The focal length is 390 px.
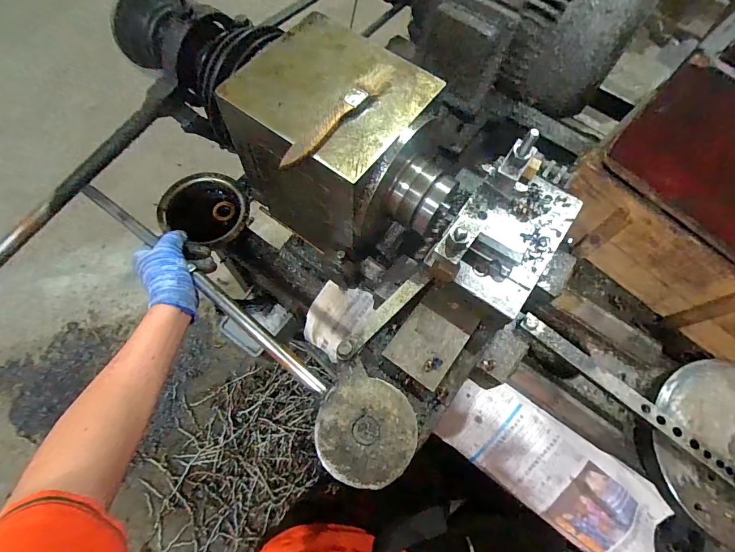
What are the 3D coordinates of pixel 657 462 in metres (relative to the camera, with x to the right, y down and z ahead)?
(0.306, 0.197, 0.410)

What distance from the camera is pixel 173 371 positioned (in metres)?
1.225

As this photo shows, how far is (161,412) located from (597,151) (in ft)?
4.242

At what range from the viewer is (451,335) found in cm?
43.1

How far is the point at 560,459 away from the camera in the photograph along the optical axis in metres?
0.508

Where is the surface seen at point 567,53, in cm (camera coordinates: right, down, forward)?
(26.1, -29.1, 50.9)

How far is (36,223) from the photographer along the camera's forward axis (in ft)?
1.341

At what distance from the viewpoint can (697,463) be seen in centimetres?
40.7

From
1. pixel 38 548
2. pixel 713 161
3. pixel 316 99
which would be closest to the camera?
pixel 38 548

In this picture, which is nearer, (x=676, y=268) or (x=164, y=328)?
(x=164, y=328)

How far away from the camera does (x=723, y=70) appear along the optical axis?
0.366m

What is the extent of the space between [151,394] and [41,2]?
939 millimetres

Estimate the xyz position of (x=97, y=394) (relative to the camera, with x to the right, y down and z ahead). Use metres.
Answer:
(-0.245, 0.107, 0.353)

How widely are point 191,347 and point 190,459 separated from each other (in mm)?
332

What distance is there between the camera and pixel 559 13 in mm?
494

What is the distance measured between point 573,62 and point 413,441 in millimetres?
515

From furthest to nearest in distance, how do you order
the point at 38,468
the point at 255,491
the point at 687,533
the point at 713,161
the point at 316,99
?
the point at 255,491 > the point at 687,533 > the point at 713,161 > the point at 316,99 > the point at 38,468

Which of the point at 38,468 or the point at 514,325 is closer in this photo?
the point at 38,468

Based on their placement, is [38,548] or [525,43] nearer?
[38,548]

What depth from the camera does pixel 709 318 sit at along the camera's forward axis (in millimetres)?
541

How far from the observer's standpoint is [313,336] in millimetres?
631

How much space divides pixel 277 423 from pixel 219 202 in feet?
2.455

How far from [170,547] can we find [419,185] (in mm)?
1210
